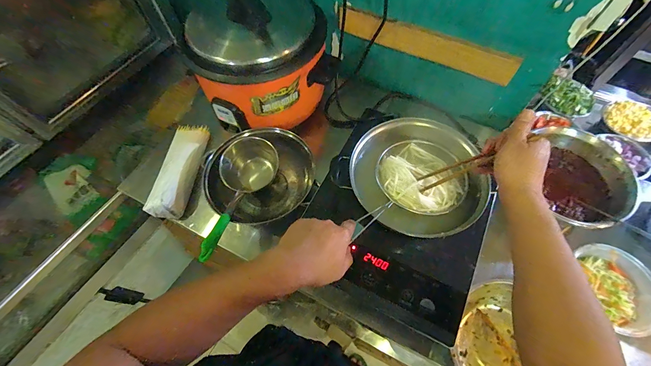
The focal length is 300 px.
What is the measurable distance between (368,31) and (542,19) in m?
0.387

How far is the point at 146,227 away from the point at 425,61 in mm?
1035

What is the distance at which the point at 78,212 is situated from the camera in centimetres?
92.7

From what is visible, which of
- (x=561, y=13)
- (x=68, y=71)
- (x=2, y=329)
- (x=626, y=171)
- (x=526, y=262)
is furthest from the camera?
(x=68, y=71)

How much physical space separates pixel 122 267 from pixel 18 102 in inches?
24.83

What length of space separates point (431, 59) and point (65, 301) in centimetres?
129.5

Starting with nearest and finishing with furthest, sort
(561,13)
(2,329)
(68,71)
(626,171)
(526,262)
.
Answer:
(526,262) < (561,13) < (626,171) < (2,329) < (68,71)

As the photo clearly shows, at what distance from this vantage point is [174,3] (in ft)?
3.455

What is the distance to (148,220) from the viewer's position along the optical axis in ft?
3.332

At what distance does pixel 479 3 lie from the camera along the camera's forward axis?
0.651 metres

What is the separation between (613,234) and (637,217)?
0.064 m

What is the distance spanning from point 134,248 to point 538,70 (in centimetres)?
127.9

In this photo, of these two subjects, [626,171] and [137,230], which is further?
[137,230]

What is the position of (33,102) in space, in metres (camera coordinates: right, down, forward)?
(-1.003, -0.278, 1.022)

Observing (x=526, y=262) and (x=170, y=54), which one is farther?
(x=170, y=54)

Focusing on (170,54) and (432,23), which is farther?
(170,54)

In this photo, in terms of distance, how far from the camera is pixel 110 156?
0.984 metres

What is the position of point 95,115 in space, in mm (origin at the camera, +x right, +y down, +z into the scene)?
(-763, -223, 988)

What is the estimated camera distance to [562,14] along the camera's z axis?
58.9 cm

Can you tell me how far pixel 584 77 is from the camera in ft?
5.533

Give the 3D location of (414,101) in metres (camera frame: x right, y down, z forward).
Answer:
(0.268, -0.248, 0.901)

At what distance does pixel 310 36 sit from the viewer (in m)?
0.679

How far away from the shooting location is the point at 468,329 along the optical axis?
612 mm
